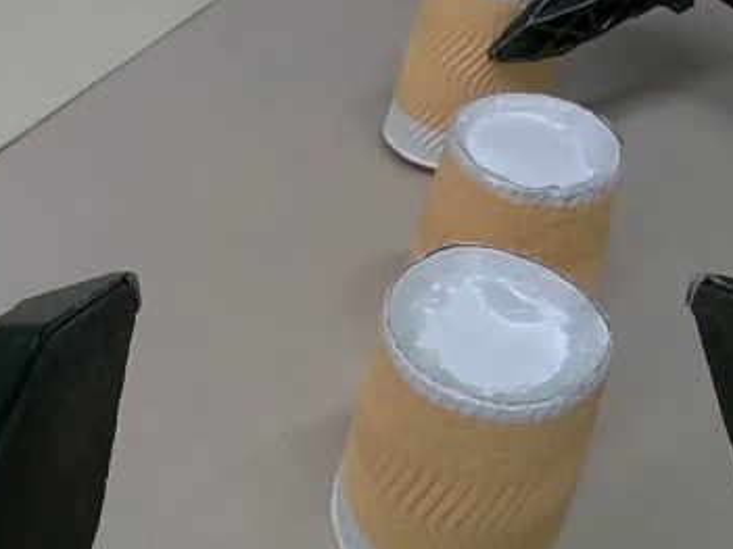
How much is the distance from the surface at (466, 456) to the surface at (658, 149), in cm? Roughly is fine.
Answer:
Approximately 25 centimeters.
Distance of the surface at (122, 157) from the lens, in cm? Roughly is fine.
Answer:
35 centimeters, roughly.
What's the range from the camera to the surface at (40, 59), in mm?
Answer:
Looks like 406 millimeters.
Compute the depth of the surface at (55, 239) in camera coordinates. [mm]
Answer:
I'd say 315 millimeters.
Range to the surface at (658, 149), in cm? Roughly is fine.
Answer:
Roughly 39 centimeters from the viewpoint.
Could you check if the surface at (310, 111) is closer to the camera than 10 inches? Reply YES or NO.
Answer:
NO
